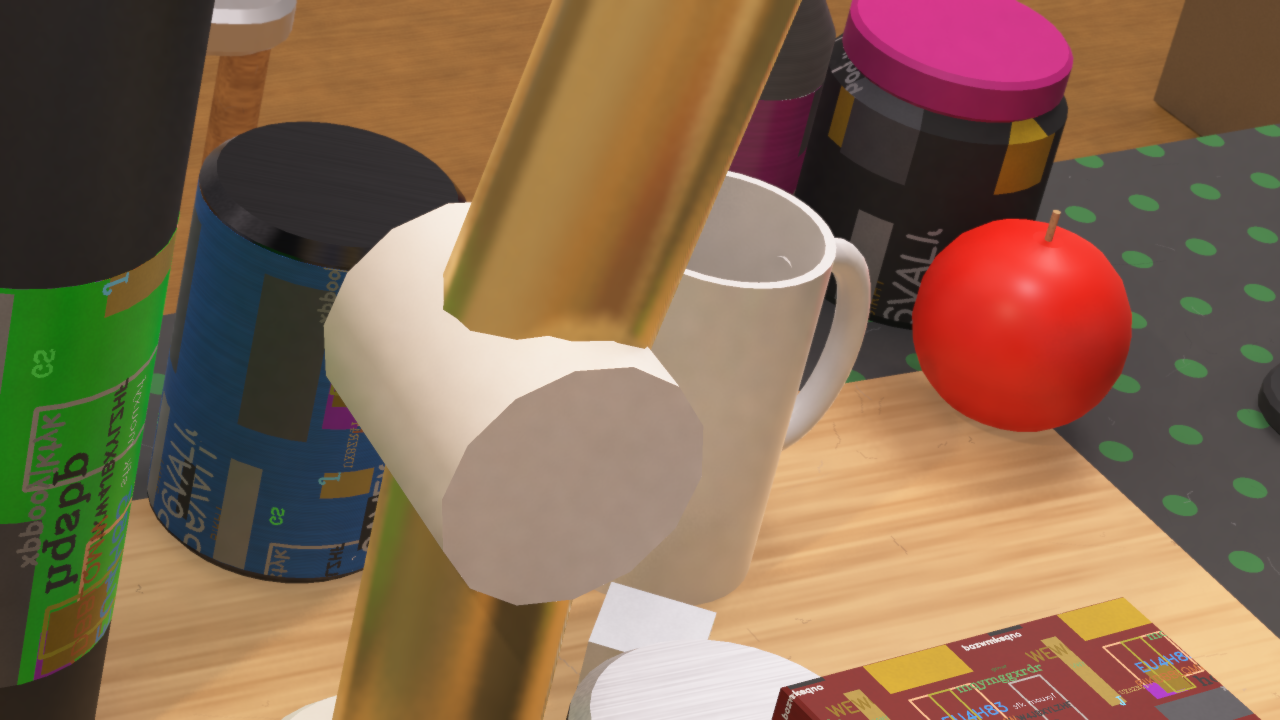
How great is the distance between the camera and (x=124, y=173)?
2.705 feet

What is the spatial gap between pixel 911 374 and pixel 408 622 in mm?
371

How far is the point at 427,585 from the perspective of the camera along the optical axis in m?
0.842

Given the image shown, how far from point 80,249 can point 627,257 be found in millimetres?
127

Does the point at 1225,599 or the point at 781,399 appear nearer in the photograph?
the point at 781,399

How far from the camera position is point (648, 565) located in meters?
1.040

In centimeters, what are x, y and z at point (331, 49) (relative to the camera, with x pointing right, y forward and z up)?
(-25.6, 305.4, 25.8)

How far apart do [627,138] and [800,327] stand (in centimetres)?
23.5

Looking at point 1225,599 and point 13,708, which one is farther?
point 1225,599

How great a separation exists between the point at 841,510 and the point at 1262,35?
2.143 m

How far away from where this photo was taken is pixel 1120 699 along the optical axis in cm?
76.1

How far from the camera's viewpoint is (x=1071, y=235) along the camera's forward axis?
3.797ft

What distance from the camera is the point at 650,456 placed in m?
0.822

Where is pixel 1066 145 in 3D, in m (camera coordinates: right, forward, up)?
(0.370, 3.190, 0.186)

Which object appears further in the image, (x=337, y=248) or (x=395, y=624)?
(x=337, y=248)

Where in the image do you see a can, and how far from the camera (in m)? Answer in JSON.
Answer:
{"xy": [258, 350], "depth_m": 0.978}

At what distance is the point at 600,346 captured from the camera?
2.652ft

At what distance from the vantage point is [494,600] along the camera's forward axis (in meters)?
0.842
